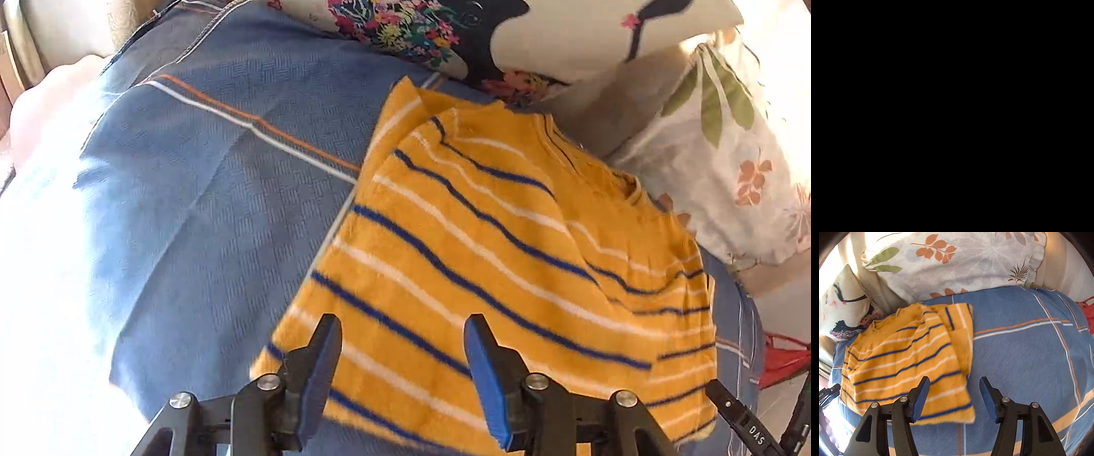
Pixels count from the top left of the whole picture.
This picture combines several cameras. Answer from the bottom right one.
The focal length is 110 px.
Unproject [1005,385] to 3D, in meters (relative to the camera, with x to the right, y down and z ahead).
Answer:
(0.073, 0.050, 0.133)

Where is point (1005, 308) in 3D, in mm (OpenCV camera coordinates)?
(113, -93, 200)

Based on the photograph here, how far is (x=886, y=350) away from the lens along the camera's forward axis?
16.3cm

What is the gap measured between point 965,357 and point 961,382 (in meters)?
0.038

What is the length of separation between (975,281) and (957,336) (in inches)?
7.13

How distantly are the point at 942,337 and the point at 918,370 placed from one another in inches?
2.38

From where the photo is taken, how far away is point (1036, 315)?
0.172 metres

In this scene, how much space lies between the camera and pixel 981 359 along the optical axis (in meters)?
0.160

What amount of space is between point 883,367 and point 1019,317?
0.917ft

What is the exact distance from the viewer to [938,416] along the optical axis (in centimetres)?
10.5

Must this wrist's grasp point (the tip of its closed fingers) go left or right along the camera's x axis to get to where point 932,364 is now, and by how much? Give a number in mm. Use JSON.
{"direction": "left", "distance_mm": 32}

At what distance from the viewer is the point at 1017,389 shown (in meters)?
0.126

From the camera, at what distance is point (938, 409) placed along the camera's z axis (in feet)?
0.353

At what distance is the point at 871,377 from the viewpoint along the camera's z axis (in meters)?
0.145

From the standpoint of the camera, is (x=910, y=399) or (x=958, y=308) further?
(x=958, y=308)

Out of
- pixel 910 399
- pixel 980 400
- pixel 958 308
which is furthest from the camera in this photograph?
pixel 958 308

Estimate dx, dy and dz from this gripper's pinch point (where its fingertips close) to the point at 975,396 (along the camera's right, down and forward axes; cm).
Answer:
(2.7, 2.8, 0.7)

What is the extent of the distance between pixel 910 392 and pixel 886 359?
4.55 inches

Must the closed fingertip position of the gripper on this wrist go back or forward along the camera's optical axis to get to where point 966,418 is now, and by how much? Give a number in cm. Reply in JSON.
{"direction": "back", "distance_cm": 2.8}

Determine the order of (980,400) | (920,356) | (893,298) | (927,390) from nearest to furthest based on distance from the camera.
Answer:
(927,390) < (980,400) < (920,356) < (893,298)

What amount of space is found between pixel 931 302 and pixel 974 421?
28.4 centimetres

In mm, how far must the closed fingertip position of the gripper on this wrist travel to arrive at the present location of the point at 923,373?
47

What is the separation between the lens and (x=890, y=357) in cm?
16.3

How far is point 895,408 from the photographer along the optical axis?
0.061 meters

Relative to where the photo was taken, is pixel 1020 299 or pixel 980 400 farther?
pixel 1020 299

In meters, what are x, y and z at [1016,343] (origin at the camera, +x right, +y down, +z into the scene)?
(0.105, -0.012, 0.160)

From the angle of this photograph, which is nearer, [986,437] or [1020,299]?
[986,437]
